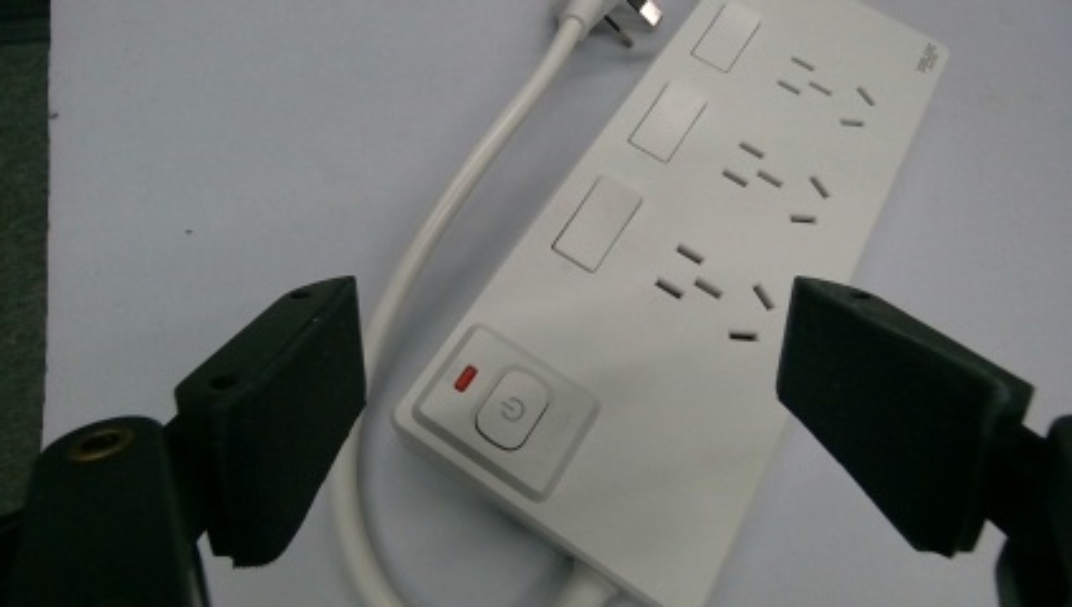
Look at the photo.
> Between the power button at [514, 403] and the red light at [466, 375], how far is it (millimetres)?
14 mm
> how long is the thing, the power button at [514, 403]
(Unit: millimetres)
18 mm
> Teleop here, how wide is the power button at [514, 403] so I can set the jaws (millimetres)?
13 mm
